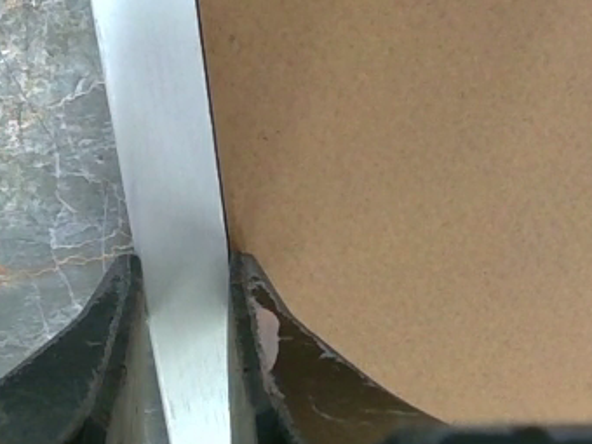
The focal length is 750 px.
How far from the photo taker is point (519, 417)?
7.44 inches

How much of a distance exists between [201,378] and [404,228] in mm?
58

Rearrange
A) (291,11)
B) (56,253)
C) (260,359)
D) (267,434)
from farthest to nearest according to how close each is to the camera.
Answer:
(56,253)
(291,11)
(260,359)
(267,434)

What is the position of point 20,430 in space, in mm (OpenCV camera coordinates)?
(-26, 19, 68)

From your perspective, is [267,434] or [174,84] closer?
[267,434]

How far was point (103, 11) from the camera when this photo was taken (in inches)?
5.60

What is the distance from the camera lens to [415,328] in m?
0.175

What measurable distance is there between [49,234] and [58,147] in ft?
0.069

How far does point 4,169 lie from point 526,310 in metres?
0.120

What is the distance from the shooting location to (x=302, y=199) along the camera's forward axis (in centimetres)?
16.0

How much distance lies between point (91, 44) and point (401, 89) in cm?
6.3

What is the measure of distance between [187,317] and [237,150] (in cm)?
4.1

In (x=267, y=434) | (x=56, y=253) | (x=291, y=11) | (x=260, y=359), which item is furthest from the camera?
(x=56, y=253)

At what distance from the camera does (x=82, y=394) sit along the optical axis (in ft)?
0.266

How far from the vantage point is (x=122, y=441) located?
7.8 cm

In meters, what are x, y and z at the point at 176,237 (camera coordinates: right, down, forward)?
(-0.026, 0.003, 0.162)

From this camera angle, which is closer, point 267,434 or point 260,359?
point 267,434

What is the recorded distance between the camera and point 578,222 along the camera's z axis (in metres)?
0.169

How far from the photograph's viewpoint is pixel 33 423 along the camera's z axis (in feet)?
0.233

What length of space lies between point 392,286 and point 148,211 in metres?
0.056

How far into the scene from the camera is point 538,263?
0.172 m

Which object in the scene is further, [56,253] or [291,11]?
[56,253]

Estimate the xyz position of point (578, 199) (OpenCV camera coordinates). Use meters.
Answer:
(0.059, -0.005, 0.167)
